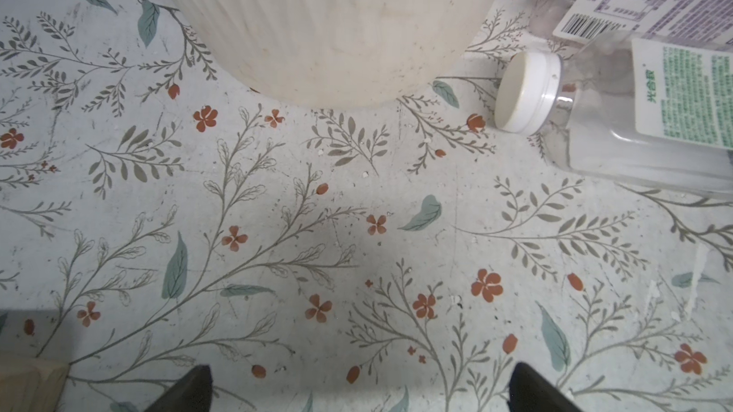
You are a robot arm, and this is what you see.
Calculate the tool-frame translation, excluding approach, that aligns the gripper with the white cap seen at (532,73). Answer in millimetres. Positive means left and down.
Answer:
-86, -77
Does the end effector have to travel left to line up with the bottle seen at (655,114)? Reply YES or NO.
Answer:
NO
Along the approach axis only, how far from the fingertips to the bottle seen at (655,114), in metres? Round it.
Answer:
0.09
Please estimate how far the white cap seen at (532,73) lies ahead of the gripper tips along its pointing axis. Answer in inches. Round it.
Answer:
4
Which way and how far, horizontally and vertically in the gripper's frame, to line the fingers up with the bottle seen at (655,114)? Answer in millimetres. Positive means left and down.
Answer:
-142, -61
